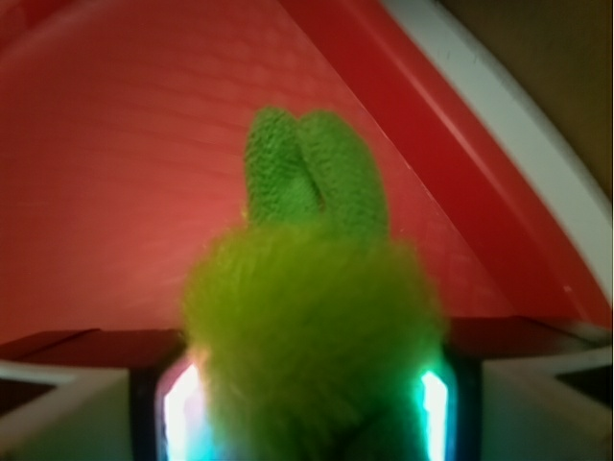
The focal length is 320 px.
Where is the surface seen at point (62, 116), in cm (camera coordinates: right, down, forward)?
(-8.4, -4.3, 10.9)

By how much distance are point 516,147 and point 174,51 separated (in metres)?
0.132

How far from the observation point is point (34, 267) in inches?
3.87

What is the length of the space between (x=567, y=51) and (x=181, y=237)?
146mm

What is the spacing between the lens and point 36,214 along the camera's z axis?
0.102 m

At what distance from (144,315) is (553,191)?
0.479 ft

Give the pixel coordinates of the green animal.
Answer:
(312, 327)

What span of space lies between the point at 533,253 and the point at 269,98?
9.9 cm

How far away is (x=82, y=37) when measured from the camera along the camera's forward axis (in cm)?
11.6

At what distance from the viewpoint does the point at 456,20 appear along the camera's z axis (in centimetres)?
12.2

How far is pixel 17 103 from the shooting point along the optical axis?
0.362ft

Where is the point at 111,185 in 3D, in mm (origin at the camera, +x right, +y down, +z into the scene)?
(-61, -17, 104)

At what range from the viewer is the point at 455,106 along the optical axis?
9.3 centimetres

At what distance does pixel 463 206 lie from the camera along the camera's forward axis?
9.9cm

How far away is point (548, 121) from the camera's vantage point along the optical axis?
0.112 metres
